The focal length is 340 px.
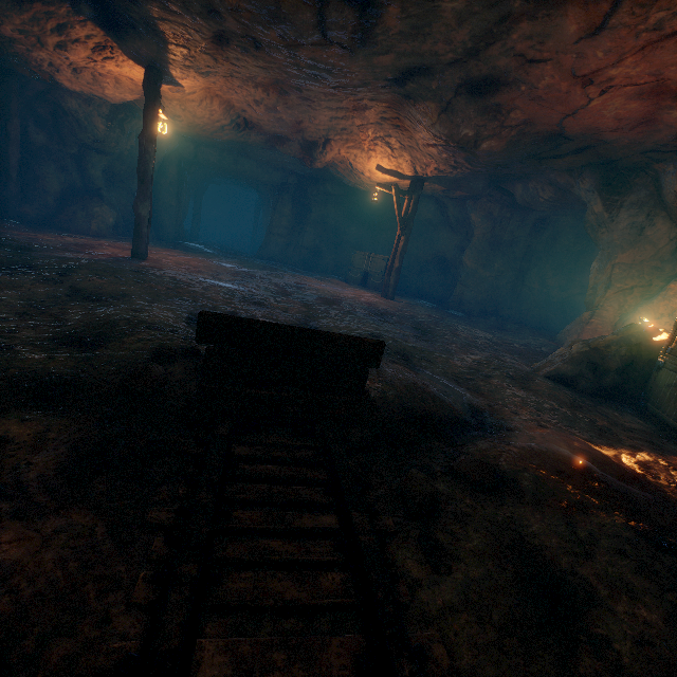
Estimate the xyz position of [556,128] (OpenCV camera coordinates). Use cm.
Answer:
(477, -459, 739)

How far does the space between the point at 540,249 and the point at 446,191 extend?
17.9 feet

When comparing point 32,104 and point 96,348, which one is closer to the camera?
point 96,348

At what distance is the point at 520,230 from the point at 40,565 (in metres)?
17.2

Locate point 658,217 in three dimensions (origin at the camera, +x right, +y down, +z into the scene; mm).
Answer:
(8345, -3159, 8828)

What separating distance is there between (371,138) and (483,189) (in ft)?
16.6

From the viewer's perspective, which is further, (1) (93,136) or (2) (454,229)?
(2) (454,229)

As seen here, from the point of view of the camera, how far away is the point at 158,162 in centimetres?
1684

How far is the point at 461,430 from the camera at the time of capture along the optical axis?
3.13 metres

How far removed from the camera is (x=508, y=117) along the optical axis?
23.4 feet

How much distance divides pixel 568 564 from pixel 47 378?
3404mm

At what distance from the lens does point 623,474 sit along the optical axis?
2.80 meters

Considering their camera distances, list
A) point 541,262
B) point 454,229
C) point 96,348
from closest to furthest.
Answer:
point 96,348 < point 541,262 < point 454,229

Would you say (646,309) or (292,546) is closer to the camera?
(292,546)

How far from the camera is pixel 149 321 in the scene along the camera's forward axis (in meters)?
3.86

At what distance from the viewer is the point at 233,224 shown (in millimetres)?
28125

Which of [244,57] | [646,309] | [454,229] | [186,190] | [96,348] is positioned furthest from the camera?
[186,190]

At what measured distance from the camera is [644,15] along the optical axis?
405cm

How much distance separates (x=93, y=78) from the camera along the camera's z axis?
9875mm

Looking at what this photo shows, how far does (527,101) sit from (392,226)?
46.0 ft

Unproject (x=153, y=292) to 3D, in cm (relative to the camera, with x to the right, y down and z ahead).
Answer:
(-307, -77, 564)

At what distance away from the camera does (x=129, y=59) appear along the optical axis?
28.3 ft

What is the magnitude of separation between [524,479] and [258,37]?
25.3ft
